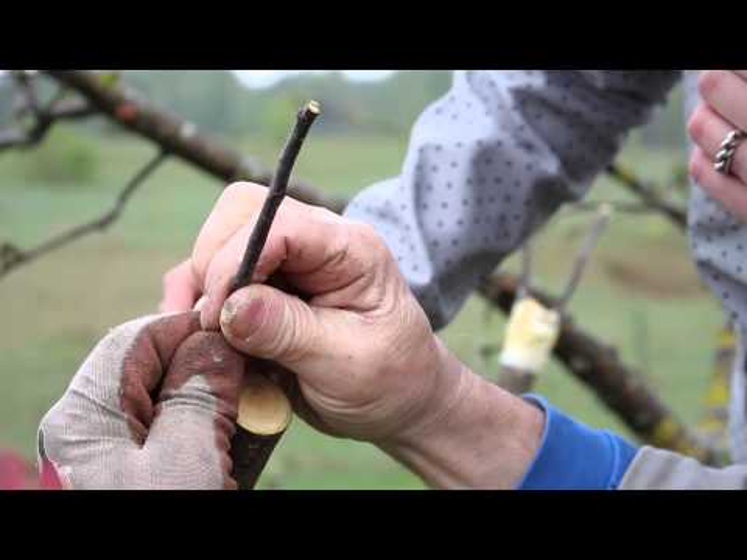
| range the dirty work glove at x=147, y=409 to the blue sleeve at x=576, y=455 | 20.9 centimeters |
| closest to lens, the dirty work glove or the gray jacket sleeve at x=498, y=170 | the dirty work glove |
| range to the blue sleeve at x=576, y=455 | 72.9 centimeters |
| the tree branch at x=607, y=377 observed depth | 114.4 centimeters |
| range to the point at x=540, y=78 | 84.5 centimeters |
